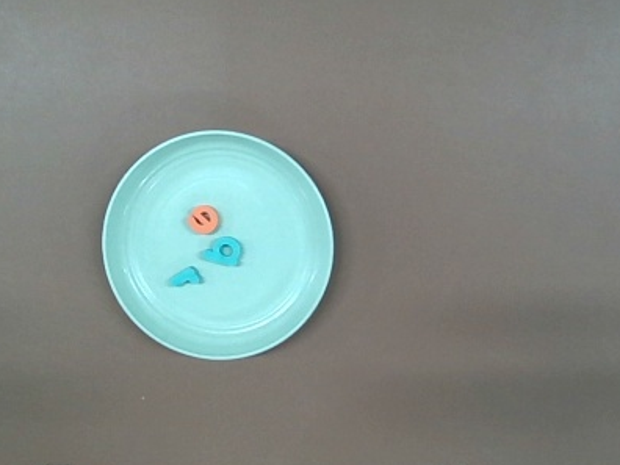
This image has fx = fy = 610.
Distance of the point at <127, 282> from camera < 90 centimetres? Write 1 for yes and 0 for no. 1
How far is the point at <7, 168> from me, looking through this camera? approximately 53.6 centimetres
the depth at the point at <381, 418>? approximately 56.3 centimetres
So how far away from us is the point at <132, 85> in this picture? approximately 52.8 centimetres
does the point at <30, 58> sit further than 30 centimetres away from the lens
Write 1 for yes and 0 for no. 1
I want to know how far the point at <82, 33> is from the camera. approximately 52.3 centimetres
